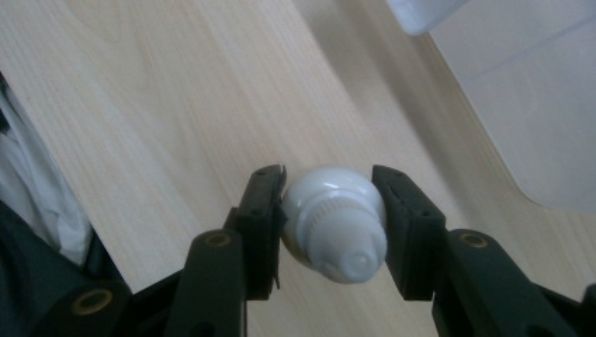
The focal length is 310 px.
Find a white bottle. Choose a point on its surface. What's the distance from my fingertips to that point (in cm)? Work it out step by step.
Where the fingertips would meet: pixel (321, 186), depth ≈ 11.2 cm
White bottle: pixel (332, 204), depth ≈ 7.8 cm
Ahead = object depth - fingertip depth = 7.8 - 11.2 = -3.4 cm
Right of the fingertips ≈ 0.0 cm
Down from the fingertips ≈ 0.3 cm
Straight-line distance = √(ahead² + right² + down²) = √((-3.4)² + 0.0² + 0.3²) = 3.4 cm
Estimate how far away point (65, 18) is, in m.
0.16
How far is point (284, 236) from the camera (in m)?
0.09
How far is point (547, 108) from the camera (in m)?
0.17
